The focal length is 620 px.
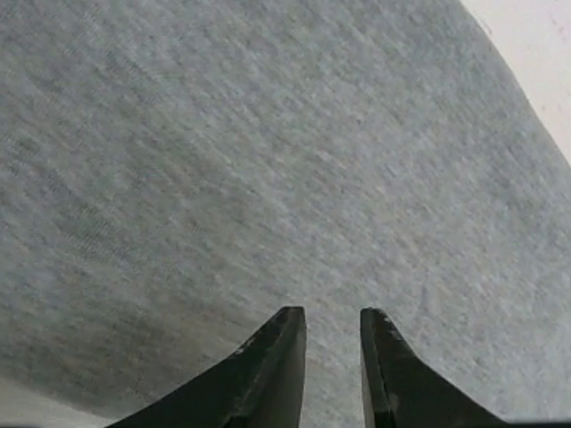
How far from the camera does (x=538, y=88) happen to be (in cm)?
28.8

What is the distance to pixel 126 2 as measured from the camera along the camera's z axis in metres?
0.16

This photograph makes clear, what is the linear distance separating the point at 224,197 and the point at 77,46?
53mm

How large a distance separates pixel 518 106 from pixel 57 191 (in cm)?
20.8

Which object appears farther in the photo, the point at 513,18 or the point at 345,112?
the point at 513,18

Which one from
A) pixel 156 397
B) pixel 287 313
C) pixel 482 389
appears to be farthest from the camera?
pixel 482 389

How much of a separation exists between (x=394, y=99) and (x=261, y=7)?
60mm

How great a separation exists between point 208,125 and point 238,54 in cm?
2.3

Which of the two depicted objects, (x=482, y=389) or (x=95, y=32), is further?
(x=482, y=389)

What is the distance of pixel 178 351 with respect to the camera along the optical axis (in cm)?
17.1

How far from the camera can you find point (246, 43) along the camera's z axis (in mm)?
184

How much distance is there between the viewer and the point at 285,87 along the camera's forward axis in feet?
0.63

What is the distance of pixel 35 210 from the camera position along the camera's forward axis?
0.487ft

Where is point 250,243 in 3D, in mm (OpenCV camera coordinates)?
(-10, 9, 182)

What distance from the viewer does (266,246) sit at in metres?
0.18

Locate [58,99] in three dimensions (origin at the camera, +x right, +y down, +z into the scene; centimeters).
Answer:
(-5.3, -2.7, 15.2)

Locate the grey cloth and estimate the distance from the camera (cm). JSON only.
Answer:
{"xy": [172, 103], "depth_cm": 17.0}

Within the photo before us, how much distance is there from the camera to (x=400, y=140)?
221 mm
